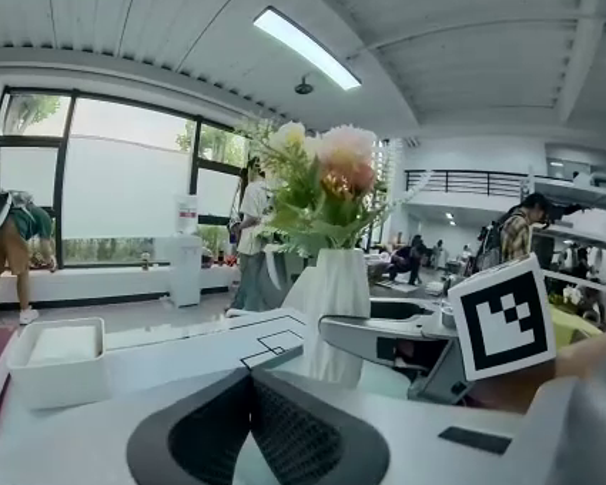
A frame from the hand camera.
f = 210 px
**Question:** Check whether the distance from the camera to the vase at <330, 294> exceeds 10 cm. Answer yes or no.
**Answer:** Yes.

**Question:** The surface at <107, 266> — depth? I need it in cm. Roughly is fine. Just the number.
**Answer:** 191

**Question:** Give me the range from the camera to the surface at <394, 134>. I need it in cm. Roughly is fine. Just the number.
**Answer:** 320

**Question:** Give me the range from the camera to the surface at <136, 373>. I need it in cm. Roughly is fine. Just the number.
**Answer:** 22

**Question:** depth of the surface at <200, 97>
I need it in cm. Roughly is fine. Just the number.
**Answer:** 234

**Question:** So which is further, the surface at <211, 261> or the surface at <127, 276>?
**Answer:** surface at <211, 261>

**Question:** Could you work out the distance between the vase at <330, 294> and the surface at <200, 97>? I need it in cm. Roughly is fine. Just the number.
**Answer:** 317

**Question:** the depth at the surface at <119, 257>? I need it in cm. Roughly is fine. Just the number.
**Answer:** 205

